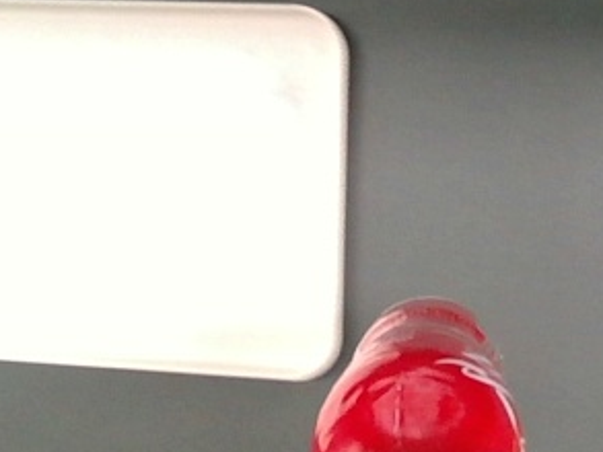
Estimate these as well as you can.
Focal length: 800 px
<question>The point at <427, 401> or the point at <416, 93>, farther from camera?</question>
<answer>point at <416, 93></answer>
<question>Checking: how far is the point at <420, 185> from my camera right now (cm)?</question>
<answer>55.8</answer>
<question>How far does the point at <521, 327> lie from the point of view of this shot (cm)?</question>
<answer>55.1</answer>
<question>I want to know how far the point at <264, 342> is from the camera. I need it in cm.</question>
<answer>59.7</answer>
